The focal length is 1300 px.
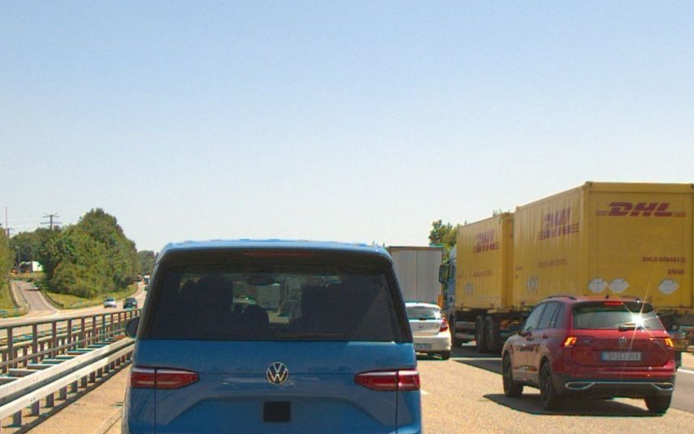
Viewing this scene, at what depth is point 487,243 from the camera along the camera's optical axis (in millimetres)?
39994

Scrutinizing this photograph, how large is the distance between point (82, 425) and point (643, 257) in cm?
1737

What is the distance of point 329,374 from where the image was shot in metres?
7.67

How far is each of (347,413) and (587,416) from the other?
10826 mm

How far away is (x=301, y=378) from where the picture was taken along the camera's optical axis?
765 centimetres

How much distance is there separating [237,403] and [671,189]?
75.4 feet

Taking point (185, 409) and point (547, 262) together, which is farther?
point (547, 262)

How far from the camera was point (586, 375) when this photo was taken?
722 inches

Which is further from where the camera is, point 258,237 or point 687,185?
point 687,185

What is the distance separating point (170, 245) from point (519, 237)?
28.1m

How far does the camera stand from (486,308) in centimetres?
4422

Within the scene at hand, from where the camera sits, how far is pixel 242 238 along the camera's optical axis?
325 inches

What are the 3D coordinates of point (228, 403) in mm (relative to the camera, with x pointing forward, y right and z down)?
(7632, -699, 1055)

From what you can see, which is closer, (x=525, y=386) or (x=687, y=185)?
(x=525, y=386)

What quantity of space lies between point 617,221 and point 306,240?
21.9 m

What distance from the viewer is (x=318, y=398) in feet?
25.3

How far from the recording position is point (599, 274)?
95.2 feet

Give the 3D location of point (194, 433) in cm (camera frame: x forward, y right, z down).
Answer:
(756, -90, 121)

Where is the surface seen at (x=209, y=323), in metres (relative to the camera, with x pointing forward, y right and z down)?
(7.76, -0.83, 0.61)

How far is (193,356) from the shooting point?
7.61 meters

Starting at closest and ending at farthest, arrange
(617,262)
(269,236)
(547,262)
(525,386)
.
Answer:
(269,236) → (525,386) → (617,262) → (547,262)

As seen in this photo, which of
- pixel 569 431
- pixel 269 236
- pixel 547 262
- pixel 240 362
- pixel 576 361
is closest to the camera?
pixel 240 362

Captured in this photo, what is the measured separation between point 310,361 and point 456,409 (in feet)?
36.8
